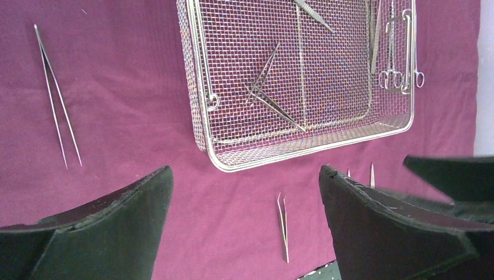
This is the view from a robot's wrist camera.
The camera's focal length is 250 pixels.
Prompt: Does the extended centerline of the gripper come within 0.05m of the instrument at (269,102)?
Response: no

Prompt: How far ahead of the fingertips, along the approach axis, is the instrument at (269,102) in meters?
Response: In the gripper's forward direction, the gap from the tips to the instrument at (269,102) measures 0.179m.

